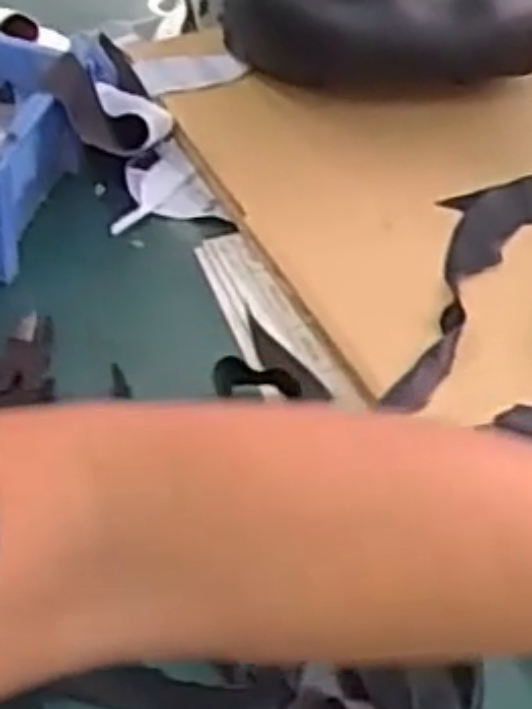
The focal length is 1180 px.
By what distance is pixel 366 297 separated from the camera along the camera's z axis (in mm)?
594

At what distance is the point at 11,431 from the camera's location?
294 mm

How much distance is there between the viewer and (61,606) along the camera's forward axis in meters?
0.283

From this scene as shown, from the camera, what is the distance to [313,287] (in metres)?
0.606

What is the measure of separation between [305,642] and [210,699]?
0.140 meters

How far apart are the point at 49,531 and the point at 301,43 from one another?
1.460 ft

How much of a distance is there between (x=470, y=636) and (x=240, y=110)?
425 mm

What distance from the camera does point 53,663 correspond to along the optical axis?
0.969ft

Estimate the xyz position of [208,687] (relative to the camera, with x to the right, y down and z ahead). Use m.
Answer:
(-0.022, 0.125, 0.448)

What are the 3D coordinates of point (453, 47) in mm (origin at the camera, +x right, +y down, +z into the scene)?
(104, -171, 660)

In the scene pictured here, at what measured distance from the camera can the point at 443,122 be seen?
2.267 ft

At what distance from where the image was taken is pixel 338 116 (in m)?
0.688

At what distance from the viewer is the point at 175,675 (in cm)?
44.9

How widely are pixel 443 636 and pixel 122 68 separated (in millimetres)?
442

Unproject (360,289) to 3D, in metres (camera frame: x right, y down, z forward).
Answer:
(0.047, -0.033, 0.598)

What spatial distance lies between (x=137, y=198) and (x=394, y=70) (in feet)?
0.561

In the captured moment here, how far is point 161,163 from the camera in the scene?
25.58 inches
